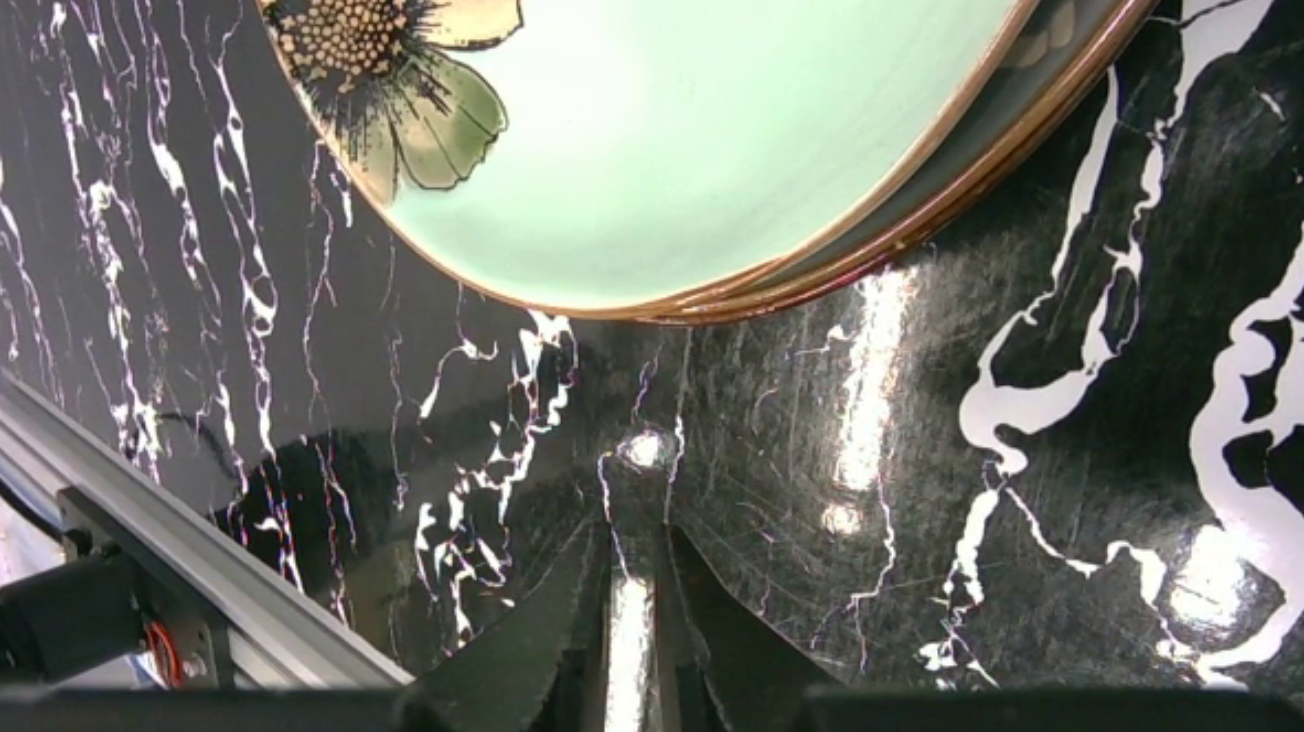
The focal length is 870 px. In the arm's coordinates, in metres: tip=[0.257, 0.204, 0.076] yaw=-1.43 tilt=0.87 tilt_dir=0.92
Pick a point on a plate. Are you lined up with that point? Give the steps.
Plate: at (614, 102)
Where the gripper would land if it went straight down: (816, 448)
Gap right in the picture ≈ -0.027 m
Gap up in the picture ≈ 0.074 m
Picture right, in the arm's axes = (cos(yaw), sin(yaw)) = (cos(-1.43), sin(-1.43)) = (0.140, -0.990)
Picture up, in the arm's axes = (-sin(yaw), cos(yaw)) = (0.990, 0.140)
Move = gap right * picture right + gap up * picture up = -0.027 * (0.140, -0.990) + 0.074 * (0.990, 0.140) = (0.069, 0.037) m
New position = tip + move = (0.257, 0.204) + (0.069, 0.037) = (0.326, 0.241) m
Length of the move = sqrt(0.069^2 + 0.037^2) = 0.078 m
Lined up (within 0.02 m)? 0.078 >= 0.02, so no
